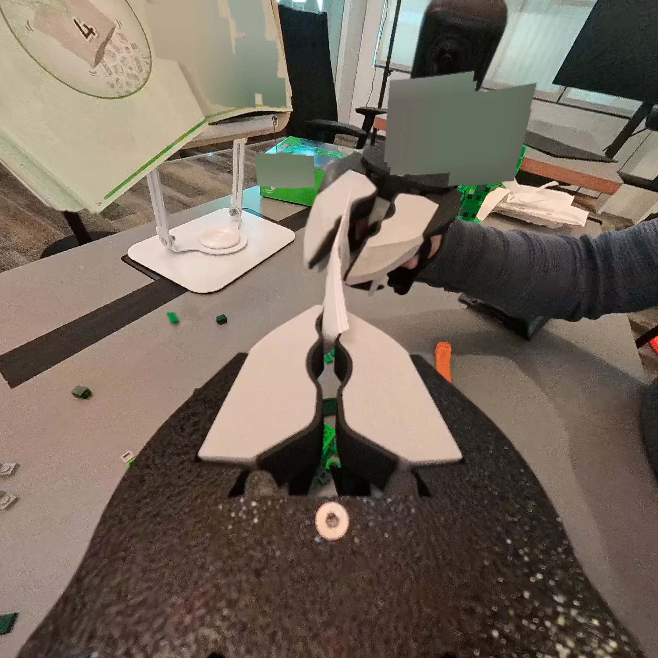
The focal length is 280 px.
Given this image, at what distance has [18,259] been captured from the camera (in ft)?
4.376

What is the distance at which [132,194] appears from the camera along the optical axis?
76.23 inches

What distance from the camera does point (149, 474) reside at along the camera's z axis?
0.198ft

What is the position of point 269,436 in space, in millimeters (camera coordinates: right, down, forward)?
(-15, 27, 68)

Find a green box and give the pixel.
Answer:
(295, 192)

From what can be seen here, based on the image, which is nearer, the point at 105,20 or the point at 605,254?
the point at 105,20

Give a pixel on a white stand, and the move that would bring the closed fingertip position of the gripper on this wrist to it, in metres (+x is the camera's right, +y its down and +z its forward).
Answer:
(213, 256), offset (-0.176, -0.102, 0.277)

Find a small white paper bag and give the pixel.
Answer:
[334,302]

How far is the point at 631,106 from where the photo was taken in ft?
9.116

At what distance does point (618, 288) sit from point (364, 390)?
0.373 metres

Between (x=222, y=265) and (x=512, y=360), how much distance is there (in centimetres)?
42.2

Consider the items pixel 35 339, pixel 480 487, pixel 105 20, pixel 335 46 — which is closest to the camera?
pixel 480 487

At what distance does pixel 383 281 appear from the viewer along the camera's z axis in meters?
0.438

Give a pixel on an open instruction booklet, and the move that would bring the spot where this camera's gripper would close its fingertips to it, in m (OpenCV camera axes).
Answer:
[89, 107], offset (-0.187, -0.164, 0.071)

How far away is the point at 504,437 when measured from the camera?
69mm

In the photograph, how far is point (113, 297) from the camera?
34.2 cm

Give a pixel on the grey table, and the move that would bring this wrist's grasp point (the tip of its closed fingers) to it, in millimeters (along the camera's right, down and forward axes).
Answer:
[107,356], offset (-229, 37, 141)

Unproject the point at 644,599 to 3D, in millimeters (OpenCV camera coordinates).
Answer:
(234, 201, 205)

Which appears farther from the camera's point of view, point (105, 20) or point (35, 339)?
point (35, 339)

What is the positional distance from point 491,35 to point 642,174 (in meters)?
4.402

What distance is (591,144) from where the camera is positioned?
121.8cm

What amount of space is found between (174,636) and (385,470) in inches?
1.82
